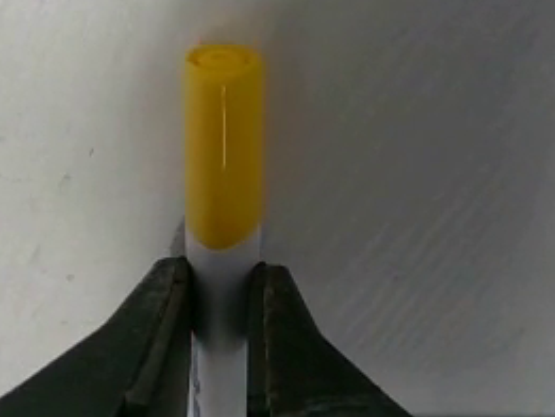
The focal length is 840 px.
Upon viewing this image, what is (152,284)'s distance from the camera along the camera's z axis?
0.130 m

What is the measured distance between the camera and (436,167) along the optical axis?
14.3cm

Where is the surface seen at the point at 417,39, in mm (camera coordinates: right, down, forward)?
(22, -26, 130)

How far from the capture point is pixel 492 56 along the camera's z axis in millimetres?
132

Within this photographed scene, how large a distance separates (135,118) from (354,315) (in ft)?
0.188

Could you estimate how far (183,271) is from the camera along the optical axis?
0.138m

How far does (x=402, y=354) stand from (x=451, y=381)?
0.043 feet

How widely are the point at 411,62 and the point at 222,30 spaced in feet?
0.099

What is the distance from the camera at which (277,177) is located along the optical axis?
0.143 meters

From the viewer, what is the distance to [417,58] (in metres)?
0.132

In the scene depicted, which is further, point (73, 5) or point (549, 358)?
point (549, 358)

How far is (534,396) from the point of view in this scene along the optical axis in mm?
173

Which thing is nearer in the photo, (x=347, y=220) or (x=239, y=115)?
(x=239, y=115)

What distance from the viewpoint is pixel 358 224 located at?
0.149 metres

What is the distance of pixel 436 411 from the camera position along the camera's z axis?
175mm

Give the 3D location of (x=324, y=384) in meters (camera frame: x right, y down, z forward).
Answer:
(0.005, 0.019, 0.090)

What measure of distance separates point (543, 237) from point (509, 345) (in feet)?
0.086

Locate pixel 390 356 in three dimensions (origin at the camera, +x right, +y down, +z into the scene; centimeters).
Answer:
(2.2, 2.9, 16.6)

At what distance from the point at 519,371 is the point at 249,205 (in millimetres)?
71

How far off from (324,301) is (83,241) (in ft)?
0.150
